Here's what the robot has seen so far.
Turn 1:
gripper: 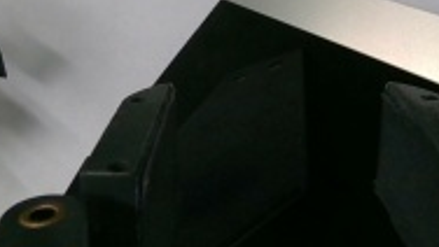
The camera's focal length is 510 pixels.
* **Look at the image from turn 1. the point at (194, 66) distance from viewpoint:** 0.259m
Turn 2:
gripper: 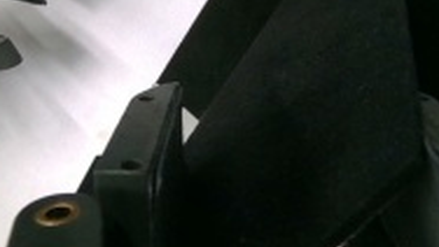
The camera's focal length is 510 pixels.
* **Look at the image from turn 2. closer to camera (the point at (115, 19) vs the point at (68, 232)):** the point at (68, 232)
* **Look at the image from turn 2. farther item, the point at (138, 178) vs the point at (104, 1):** the point at (104, 1)
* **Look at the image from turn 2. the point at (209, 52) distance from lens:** 0.211m
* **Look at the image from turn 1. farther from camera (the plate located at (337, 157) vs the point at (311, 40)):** the point at (311, 40)
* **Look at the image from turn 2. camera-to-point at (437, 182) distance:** 0.074m
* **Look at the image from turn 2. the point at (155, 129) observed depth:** 0.085m
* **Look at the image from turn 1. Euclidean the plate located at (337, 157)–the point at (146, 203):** 0.138m
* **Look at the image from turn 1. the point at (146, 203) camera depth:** 0.074m
